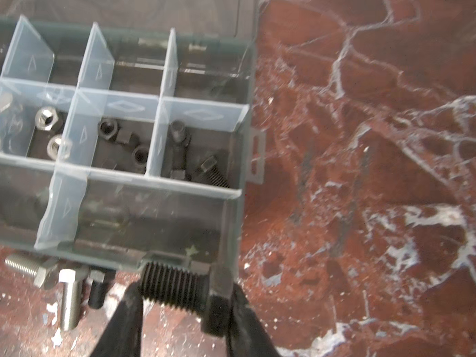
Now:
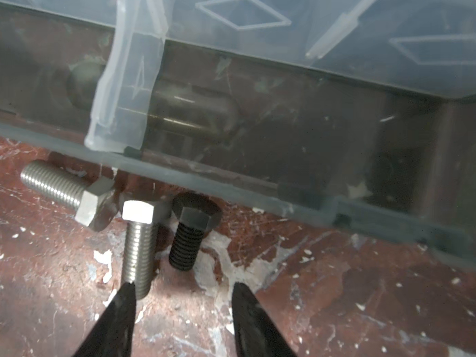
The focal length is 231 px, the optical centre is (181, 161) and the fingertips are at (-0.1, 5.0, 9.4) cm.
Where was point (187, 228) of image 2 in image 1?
[99, 283]
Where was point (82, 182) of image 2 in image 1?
[39, 262]
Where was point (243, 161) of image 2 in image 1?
[130, 240]
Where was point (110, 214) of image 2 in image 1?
[55, 278]
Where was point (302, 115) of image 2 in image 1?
[160, 212]
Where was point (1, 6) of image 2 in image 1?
[0, 165]
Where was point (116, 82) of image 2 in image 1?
[50, 216]
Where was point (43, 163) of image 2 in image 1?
[18, 253]
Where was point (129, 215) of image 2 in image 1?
[62, 278]
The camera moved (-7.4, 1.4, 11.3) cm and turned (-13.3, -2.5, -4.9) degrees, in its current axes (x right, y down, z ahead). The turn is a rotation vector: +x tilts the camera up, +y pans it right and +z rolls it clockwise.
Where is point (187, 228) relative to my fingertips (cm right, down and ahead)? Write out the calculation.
In image 1: (99, 283)
Lens distortion: small
With the camera's turn undone = (99, 283) rotated by (13.3, 2.5, 4.9) degrees = (110, 214)
Parallax in x = 110 - 187 = -77 px
Pixels from centre = 110 - 181 = -71 px
Depth = (focal length × move right - pixels from centre × move ahead) / parallax = (231 × (-7.4) - (-71) × 11.3) / (-77) = (-1709.4 - (-802.3)) / (-77) = -907.1 / (-77) = 11.8 cm
Right of the camera ≈ 0.3 cm
Down from the camera ≈ 3.2 cm
From the fingertips = (right, down, depth) - fingertips = (0.3, 3.2, 11.8) - (-0.1, 5.0, 9.4) = (0.4, -1.8, 2.4) cm
Between the fingers? no
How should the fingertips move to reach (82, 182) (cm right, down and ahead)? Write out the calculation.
In image 1: (39, 262)
Lens distortion: small
With the camera's turn undone = (39, 262) rotated by (13.3, 2.5, 4.9) degrees = (56, 191)
Parallax in x = 56 - 82 = -26 px
Pixels from centre = 56 - 181 = -125 px
Depth = (focal length × move right - pixels from centre × move ahead) / parallax = (231 × (-7.4) - (-125) × 11.3) / (-26) = (-1709.4 - (-1412.5)) / (-26) = -296.9 / (-26) = 11.4 cm
Right of the camera = (x - centre x) × depth / focal length = (82 - 181) × 11.4 / 231 = -4.9 cm
Down from the camera = (y - centre y) × depth / focal length = (182 - 161) × 11.4 / 231 = 1.0 cm
From the fingertips = (right, down, depth) - fingertips = (-4.9, 1.0, 11.4) - (-0.1, 5.0, 9.4) = (-4.8, -4.0, 2.0) cm
Between the fingers? no
